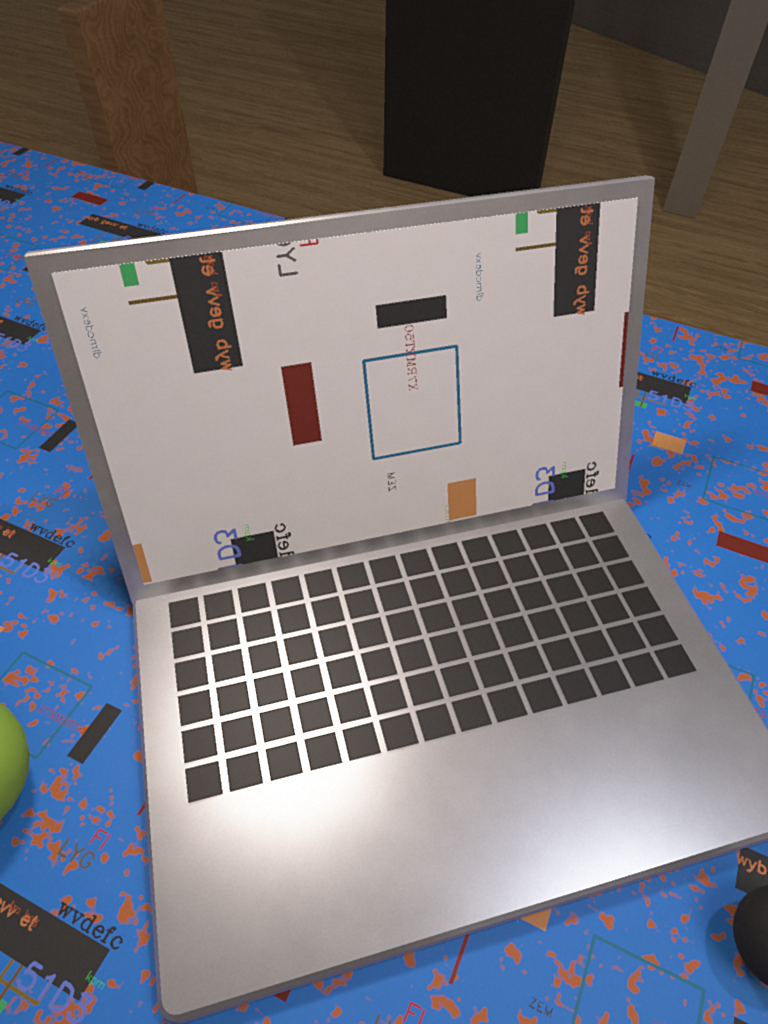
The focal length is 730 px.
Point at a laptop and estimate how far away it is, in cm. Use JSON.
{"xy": [392, 579], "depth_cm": 41.6}
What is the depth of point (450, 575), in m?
0.42
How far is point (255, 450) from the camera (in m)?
0.38
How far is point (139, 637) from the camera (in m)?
0.39
